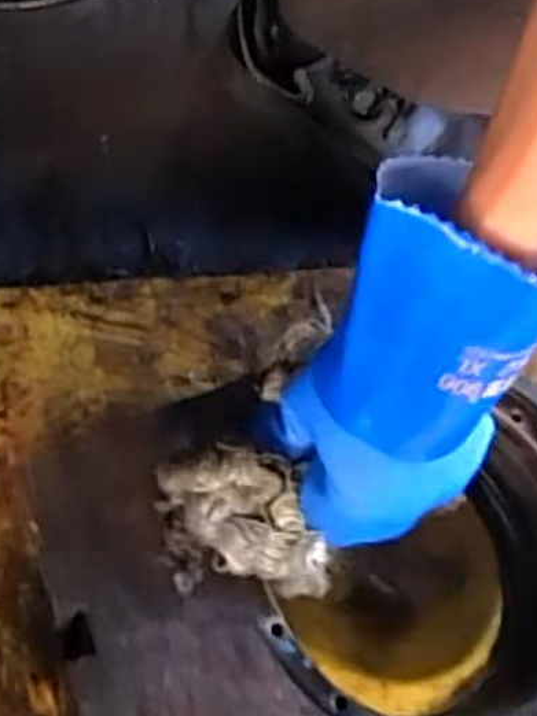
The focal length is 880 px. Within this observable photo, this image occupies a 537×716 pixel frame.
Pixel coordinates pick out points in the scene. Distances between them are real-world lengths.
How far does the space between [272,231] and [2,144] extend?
247 mm

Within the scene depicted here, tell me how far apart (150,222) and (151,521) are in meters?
0.295

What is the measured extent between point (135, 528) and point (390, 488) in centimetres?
13.0

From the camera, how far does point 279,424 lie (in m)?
0.480

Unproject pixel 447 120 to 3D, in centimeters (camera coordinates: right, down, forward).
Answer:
(13.5, -18.3, 67.9)

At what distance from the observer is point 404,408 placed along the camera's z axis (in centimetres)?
40.2

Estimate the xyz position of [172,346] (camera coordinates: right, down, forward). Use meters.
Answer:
(-0.071, -0.010, 0.646)

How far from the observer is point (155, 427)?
477 mm

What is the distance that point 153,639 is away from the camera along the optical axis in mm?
451

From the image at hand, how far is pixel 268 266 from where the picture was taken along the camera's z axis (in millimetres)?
683

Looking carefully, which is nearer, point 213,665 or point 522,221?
point 522,221

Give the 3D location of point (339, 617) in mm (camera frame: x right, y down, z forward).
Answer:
(41, 159, 587)

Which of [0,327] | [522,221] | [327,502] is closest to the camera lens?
[522,221]

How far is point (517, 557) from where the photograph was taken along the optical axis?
1.982ft

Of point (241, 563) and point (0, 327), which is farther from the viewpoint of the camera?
point (0, 327)

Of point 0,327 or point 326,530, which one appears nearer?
point 326,530

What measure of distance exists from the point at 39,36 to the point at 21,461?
37.4cm

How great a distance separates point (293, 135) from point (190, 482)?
1.195 ft

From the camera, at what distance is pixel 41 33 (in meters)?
0.729

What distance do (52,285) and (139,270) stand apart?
6.8 centimetres

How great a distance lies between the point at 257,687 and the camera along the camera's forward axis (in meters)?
0.456

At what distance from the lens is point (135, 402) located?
2.077 feet

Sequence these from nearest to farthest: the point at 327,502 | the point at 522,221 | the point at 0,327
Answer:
the point at 522,221 < the point at 327,502 < the point at 0,327
